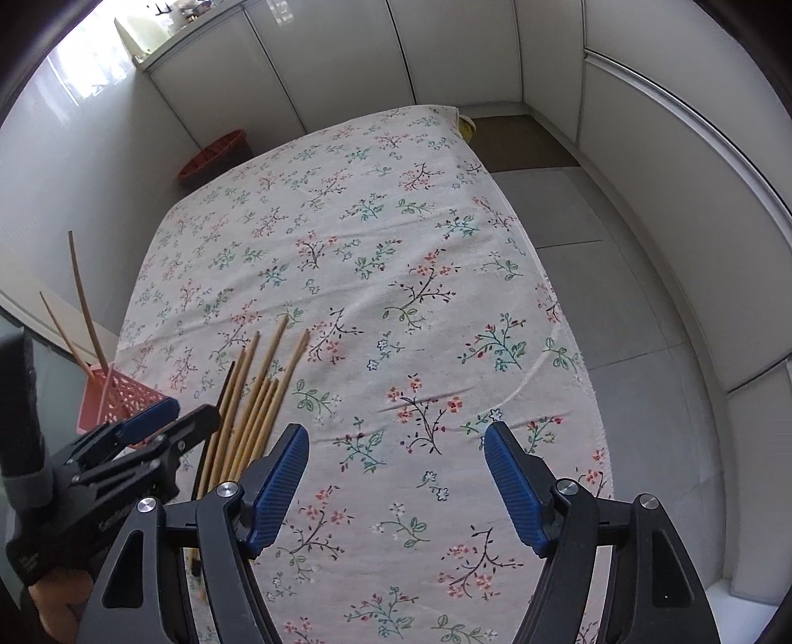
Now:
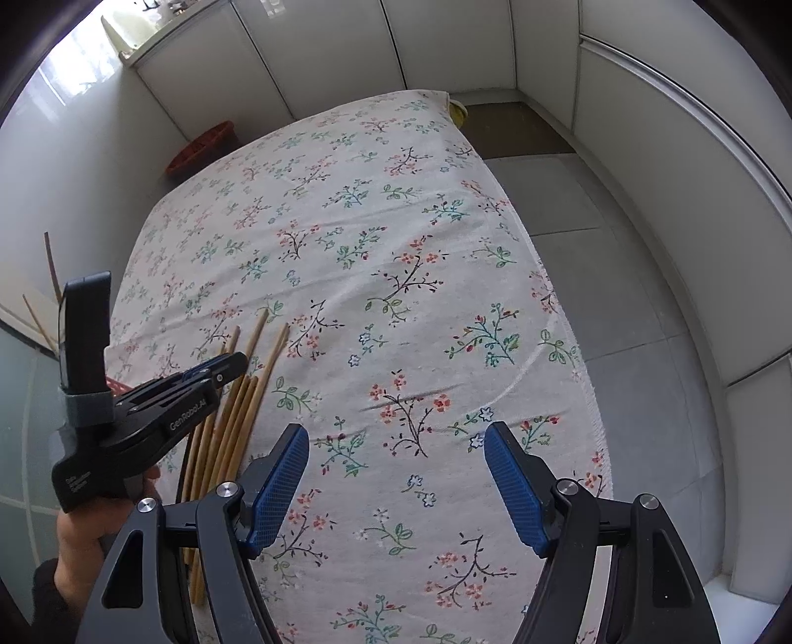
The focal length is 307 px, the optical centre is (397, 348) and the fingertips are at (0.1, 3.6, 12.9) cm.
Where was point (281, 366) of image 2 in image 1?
[302, 369]
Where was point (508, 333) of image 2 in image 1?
[515, 340]
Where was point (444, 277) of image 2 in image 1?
[457, 288]
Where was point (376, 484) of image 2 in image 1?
[393, 480]
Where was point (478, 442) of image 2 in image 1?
[484, 441]
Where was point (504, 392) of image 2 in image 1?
[512, 395]
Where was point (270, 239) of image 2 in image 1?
[288, 248]
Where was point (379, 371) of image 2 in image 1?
[396, 375]
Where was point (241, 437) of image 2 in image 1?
[261, 437]
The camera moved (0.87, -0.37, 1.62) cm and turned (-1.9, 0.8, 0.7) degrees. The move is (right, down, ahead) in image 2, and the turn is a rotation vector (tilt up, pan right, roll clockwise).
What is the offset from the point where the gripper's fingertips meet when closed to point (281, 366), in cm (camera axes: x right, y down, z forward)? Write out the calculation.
Same point in image 1: (302, 369)
Lens distortion: too large to triangulate
Estimated depth ~ 23.1 cm
Right of the camera ~ -9.2 cm
Down from the camera ~ 1.4 cm
From the fingertips = (right, down, depth) - fingertips = (-9.2, 1.4, 23.1) - (0.1, 3.6, 12.9) = (-9.3, -2.2, 10.2) cm
Would the fingertips close on that exact spot? no
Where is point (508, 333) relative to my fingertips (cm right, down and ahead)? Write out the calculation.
Same point in image 1: (515, 340)
Lens distortion: small
Without the rotation = (515, 340) rotated by (1.9, -0.8, -0.7) degrees = (510, 328)
Shift in y = 328 - 333 = -5 px, too small to triangulate
Estimated depth ~ 19.8 cm
Right of the camera ~ 7.5 cm
Down from the camera ~ -1.0 cm
From the fingertips = (right, down, depth) - fingertips = (7.5, -1.0, 19.8) - (0.1, 3.6, 12.9) = (7.4, -4.6, 6.9) cm
Would the fingertips close on that exact spot? no
